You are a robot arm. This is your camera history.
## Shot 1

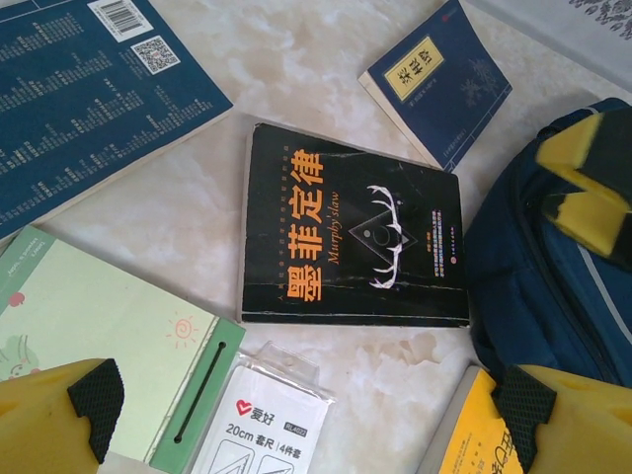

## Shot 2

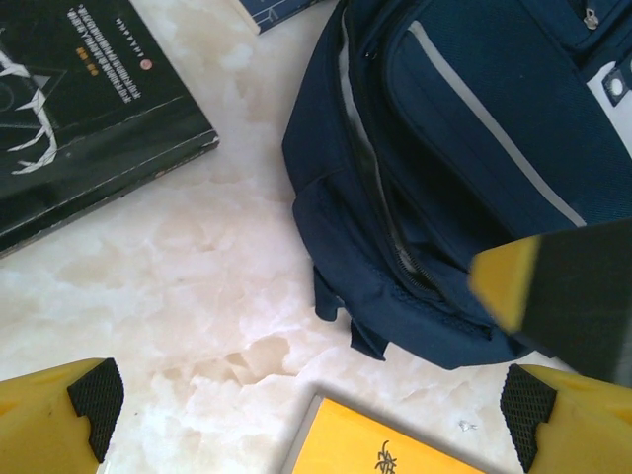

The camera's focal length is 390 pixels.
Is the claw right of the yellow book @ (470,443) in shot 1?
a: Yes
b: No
b: No
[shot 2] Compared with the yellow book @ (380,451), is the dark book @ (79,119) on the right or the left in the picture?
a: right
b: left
b: left
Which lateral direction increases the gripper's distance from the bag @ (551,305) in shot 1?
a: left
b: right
a: left
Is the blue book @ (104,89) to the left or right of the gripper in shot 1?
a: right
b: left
b: left
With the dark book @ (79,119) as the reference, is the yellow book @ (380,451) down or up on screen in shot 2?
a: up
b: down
b: down
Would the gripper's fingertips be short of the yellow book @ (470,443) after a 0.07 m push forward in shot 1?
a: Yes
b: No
a: Yes
